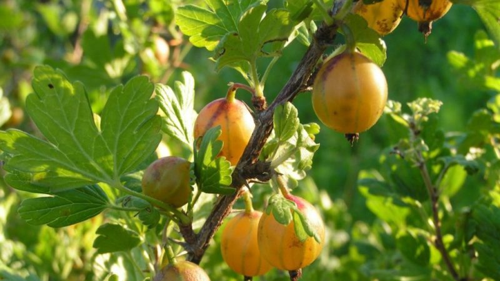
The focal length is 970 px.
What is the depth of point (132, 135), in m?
0.261
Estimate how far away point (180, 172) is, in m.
0.262
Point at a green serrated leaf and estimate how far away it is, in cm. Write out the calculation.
Position in the image: (64, 207)
Edges: (20, 215), (107, 199)
Apparent size = √((107 - 20)² + (215 - 199)²) = 88 px
Actual size ≈ 2.4 cm
Depth = focal length · actual size / apparent size = 970 · 2.4 / 88 = 26.5 cm
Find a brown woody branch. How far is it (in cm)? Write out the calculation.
Position in the image: (257, 143)
Edges: (190, 260), (330, 25)
Apparent size = √((330 - 190)² + (260 - 25)²) = 274 px
Actual size ≈ 7.5 cm
Depth = focal length · actual size / apparent size = 970 · 7.5 / 274 = 26.6 cm
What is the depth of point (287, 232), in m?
0.259
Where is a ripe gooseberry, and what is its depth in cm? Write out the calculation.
Position in the image: (244, 243)
Edges: (245, 191), (246, 276)
Apparent size = √((246 - 245)² + (276 - 191)²) = 85 px
Actual size ≈ 2.4 cm
Depth = focal length · actual size / apparent size = 970 · 2.4 / 85 = 27.4 cm
